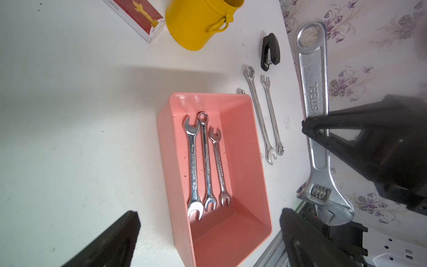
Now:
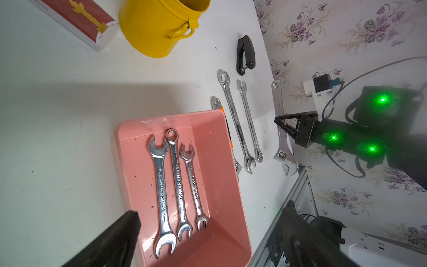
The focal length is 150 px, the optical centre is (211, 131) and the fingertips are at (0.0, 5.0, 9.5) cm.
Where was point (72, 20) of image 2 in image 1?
[134, 17]
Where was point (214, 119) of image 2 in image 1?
[242, 104]
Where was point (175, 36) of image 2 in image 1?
[212, 30]
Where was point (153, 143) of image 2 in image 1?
[188, 122]
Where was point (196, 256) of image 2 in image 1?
[219, 228]
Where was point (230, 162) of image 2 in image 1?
[256, 146]
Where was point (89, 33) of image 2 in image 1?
[145, 27]
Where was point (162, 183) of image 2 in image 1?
[193, 157]
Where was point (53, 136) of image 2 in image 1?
[117, 106]
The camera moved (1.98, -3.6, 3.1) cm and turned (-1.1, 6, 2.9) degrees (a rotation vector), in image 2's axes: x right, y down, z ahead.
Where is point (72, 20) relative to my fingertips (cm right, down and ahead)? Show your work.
Same point in image 1: (134, 17)
Lens distortion: small
Corrected for the turn = (134, 17) rotated by (1.1, -6, -2.9) degrees = (105, 9)
Shift in x = 105 - 72 = 33 px
Pixels from centre = 105 - 211 = -106 px
Depth = (focal length × move right - pixels from centre × move ahead) / shift = (150 × 1.98 - (-106) × 3.1) / 33 = (297 - (-328.6)) / 33 = 625.6 / 33 = 19.0 cm
Right of the camera ≈ -17.8 cm
Down from the camera ≈ -13.2 cm
Offset = (right, down, depth) - fingertips = (-17.8, -13.2, 19.0) - (0.0, 5.0, 9.5) = (-17.8, -18.2, 9.5) cm
Between the fingers? no
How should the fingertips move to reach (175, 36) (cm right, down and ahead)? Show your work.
Same point in image 1: (212, 30)
Lens distortion: small
Corrected for the turn = (212, 30) rotated by (1.1, -6, -2.9) degrees = (191, 26)
Shift in x = 191 - 175 = 16 px
Pixels from centre = 191 - 211 = -20 px
Depth = (focal length × move right - pixels from centre × move ahead) / shift = (150 × 1.98 - (-20) × 3.1) / 16 = (297 - (-62)) / 16 = 359 / 16 = 22.4 cm
Right of the camera ≈ -5.4 cm
Down from the camera ≈ -13.3 cm
Offset = (right, down, depth) - fingertips = (-5.4, -13.3, 22.4) - (0.0, 5.0, 9.5) = (-5.4, -18.3, 12.9) cm
Between the fingers? no
